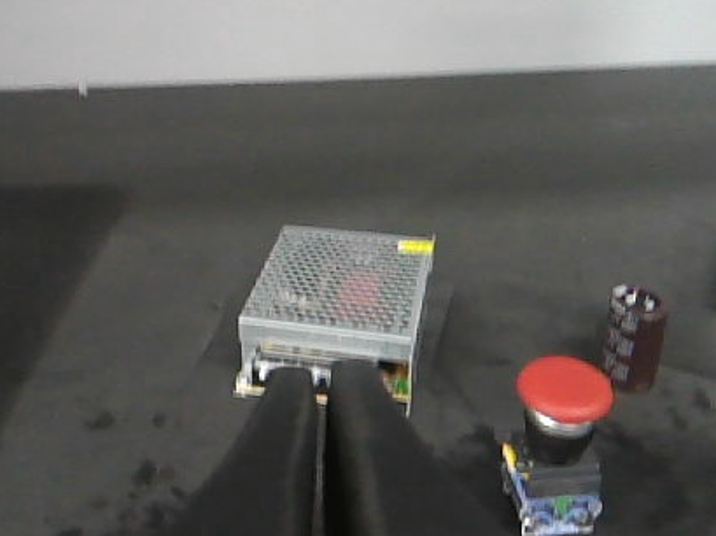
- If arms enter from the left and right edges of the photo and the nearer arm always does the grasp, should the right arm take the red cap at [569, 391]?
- Yes
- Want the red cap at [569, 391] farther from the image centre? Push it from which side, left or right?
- Left
